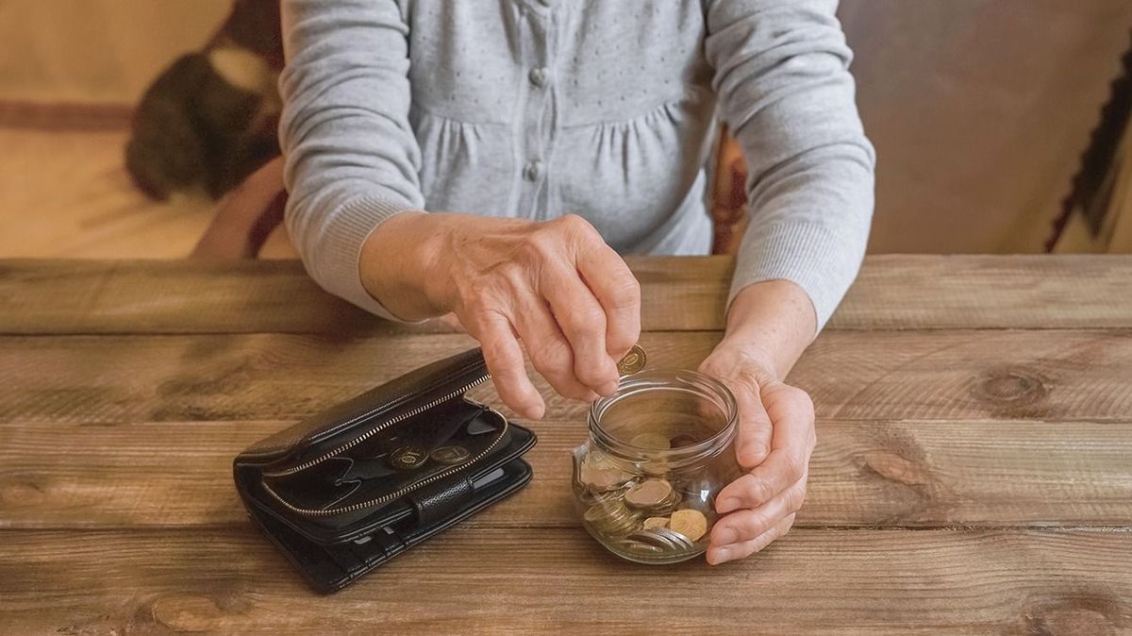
Please compare point x=590, y=163 and point x=301, y=532 and say which is nearer to the camera.
point x=301, y=532

Camera-to-black leather wallet at x=383, y=472 range (mm)? Leave out the unit.
957

In this image, is the glass jar at x=657, y=465 over 400 mm away from the camera? (Y/N)
Y

How distant is the black leather wallet at x=383, y=472 from the glass jar at x=657, y=465 (mm)? Leave out the unit.
161

Point x=1070, y=506 — depth (mm)? Leave out the unit.
985

How far is it from point x=590, y=163 over to point x=301, y=532 (mm)? Leave out the unit.
515

quick q: point x=406, y=503 under 500 mm from the cam? (Y/N)
N

